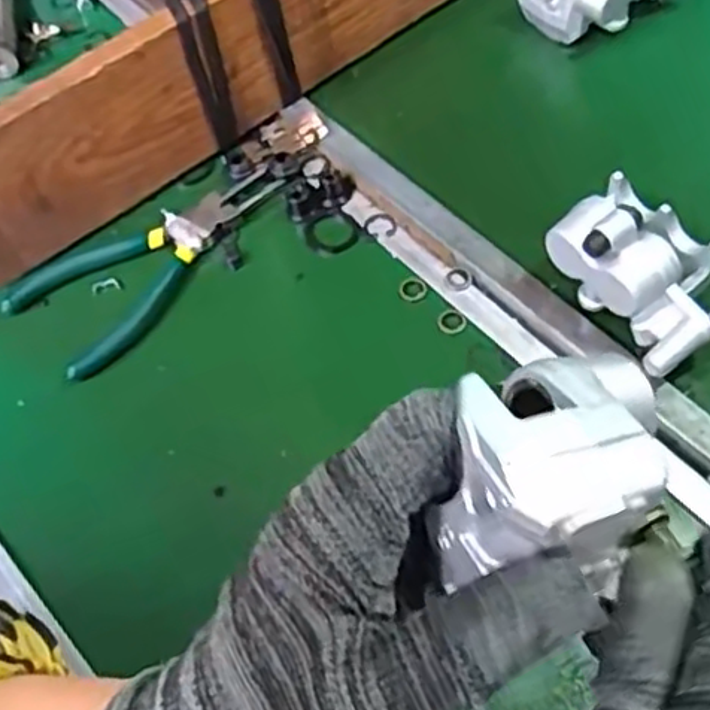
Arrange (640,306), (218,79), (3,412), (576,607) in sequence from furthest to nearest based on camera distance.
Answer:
(218,79), (3,412), (640,306), (576,607)

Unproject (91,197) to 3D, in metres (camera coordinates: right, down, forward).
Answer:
(-0.145, -0.087, 0.504)

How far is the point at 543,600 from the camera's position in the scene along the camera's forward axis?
19.4cm

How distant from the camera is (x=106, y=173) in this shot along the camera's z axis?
0.501 m

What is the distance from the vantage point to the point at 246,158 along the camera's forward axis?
0.546m

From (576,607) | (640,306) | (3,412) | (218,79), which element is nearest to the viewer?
(576,607)

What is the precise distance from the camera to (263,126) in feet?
1.842

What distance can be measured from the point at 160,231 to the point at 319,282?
95mm

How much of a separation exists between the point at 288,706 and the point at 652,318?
300mm

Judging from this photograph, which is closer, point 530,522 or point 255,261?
point 530,522

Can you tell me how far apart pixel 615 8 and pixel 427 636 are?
486 mm

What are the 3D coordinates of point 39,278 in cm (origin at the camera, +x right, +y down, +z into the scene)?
(-17.3, -4.2, 50.5)

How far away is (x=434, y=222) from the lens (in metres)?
0.508

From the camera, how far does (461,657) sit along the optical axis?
19.0 cm

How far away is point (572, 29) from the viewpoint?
0.567m

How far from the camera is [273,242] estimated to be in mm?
518

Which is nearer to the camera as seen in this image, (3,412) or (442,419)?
(442,419)

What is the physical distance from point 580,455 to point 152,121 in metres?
0.374

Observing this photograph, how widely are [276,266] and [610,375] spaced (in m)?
0.298

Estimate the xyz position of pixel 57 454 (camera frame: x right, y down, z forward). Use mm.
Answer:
(-155, 52, 479)

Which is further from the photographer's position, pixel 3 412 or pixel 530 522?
pixel 3 412

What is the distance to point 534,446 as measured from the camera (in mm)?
201

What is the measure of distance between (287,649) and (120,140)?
364 mm
